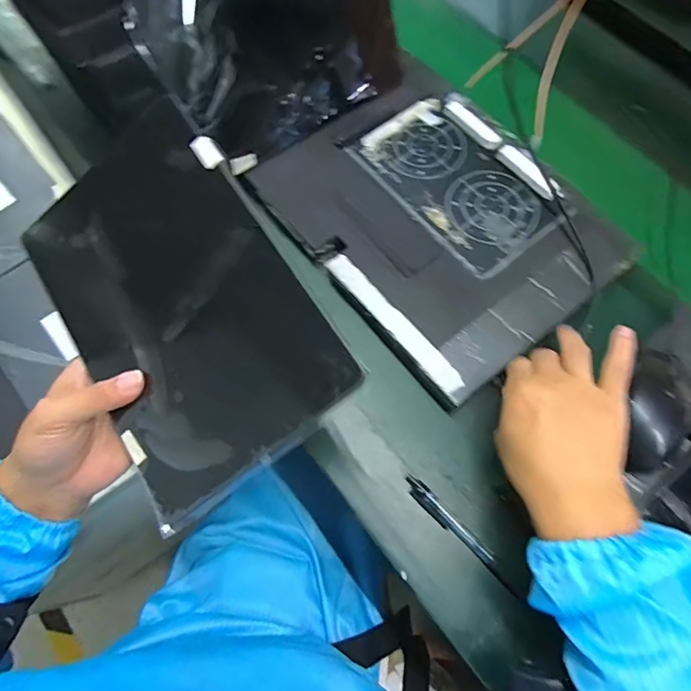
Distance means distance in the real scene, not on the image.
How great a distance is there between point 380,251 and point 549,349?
18.2 centimetres

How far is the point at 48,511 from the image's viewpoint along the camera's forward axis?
33.6 cm

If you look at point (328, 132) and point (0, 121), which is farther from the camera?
point (0, 121)

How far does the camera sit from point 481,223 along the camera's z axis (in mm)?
464

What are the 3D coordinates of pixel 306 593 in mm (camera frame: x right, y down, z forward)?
(-43, 268, 499)

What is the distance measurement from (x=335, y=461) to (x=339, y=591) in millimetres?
206

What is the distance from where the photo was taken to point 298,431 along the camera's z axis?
0.940 ft

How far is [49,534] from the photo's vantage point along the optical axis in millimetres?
341

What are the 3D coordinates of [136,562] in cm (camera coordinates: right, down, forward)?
(-36.9, 38.4, 81.6)

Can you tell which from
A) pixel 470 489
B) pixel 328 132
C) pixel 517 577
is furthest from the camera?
pixel 328 132

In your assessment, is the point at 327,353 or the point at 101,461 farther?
the point at 101,461

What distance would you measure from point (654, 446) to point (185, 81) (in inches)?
20.07

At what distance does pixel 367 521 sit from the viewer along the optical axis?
0.400 metres

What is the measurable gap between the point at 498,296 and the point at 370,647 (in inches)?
15.32

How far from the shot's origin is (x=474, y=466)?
415mm

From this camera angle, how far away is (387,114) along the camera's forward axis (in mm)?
514

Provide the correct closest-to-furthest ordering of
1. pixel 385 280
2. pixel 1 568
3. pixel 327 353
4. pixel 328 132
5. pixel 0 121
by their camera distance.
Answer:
pixel 327 353 → pixel 1 568 → pixel 385 280 → pixel 328 132 → pixel 0 121

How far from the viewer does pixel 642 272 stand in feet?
1.460

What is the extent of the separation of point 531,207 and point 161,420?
0.399 m

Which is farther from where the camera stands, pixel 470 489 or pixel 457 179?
pixel 457 179

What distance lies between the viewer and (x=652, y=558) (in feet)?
0.859

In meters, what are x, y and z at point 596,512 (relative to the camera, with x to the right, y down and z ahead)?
(0.162, 0.108, 0.298)

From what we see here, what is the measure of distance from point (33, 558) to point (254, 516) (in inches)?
9.99
